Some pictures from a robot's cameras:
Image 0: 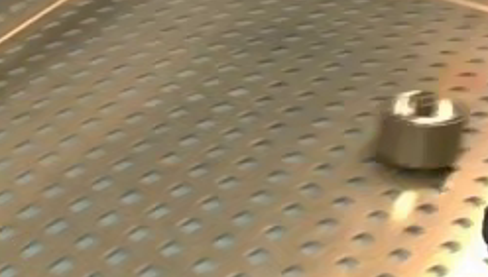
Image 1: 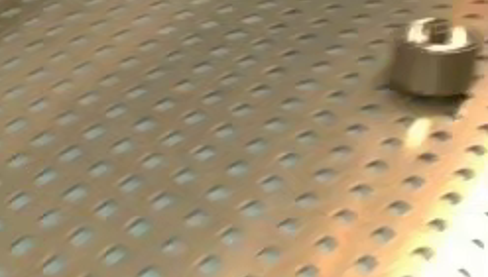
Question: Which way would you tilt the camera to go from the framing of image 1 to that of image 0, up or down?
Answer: Up

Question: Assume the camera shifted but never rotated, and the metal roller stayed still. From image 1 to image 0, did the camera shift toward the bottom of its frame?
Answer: No

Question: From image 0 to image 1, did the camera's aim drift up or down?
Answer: Down

